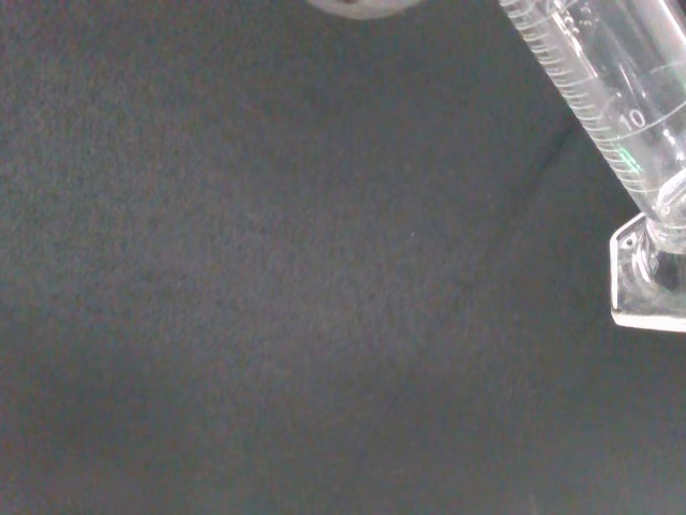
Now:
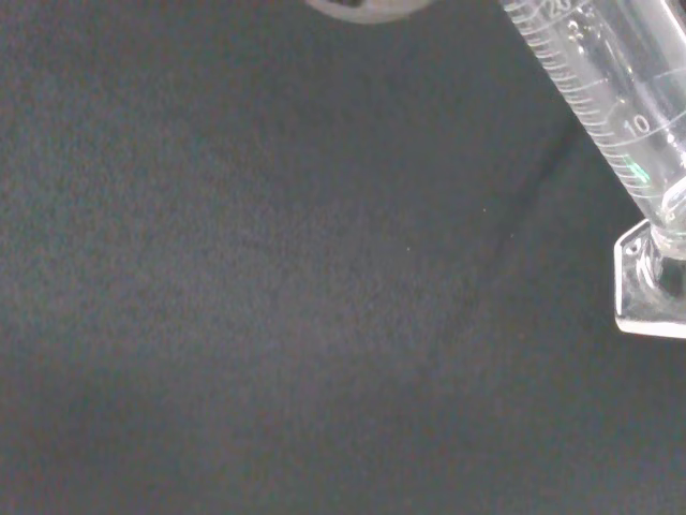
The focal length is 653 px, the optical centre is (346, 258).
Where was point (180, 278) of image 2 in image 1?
[186, 262]
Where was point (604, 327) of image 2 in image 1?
[594, 309]
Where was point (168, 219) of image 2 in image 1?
[175, 203]
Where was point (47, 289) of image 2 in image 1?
[51, 272]
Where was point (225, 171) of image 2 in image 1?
[233, 156]
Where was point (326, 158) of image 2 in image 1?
[335, 144]
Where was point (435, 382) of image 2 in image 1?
[432, 361]
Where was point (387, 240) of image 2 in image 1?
[392, 226]
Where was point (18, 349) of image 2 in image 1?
[21, 331]
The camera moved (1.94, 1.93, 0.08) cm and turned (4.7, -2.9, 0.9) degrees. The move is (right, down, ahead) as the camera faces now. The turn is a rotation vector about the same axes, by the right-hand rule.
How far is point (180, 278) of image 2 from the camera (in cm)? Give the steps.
In image 1: (186, 262)
Lens distortion: small
Without the rotation = (186, 262) rotated by (-4.7, 2.9, -0.9) degrees = (221, 318)
Shift in x = 221 - 180 = 41 px
Pixels from centre = 221 - 346 = -125 px
Depth = (focal length * move right - pixels from centre * move ahead) / shift = (653 * 1.94 - (-125) * 0.08) / 41 = (1266.82 - (-10)) / 41 = 1276.82 / 41 = 31.1 cm
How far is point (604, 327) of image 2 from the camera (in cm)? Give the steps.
In image 1: (594, 309)
Lens distortion: small
Without the rotation = (594, 309) rotated by (-4.7, 2.9, -0.9) degrees = (636, 361)
Shift in y = 361 - 327 = 34 px
Pixels from centre = 361 - 258 = 103 px
Depth = (focal length * move down - pixels from centre * move ahead) / shift = (653 * 1.93 - 103 * 0.08) / 34 = (1260.29 - 8.24) / 34 = 1252.05 / 34 = 36.8 cm
